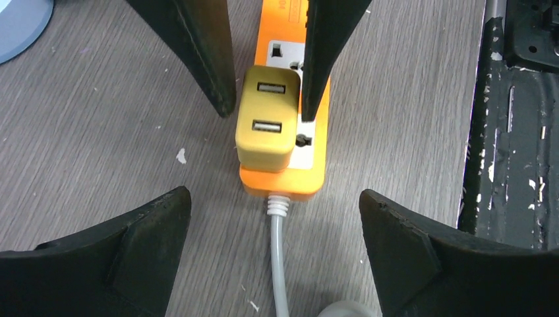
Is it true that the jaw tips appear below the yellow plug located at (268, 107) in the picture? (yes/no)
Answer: yes
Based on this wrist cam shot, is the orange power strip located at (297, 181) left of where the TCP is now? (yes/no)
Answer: no
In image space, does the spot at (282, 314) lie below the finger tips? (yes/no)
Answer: yes
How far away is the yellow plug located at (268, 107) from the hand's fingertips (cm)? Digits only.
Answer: 5
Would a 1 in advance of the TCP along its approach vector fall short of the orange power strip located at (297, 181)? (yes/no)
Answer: no
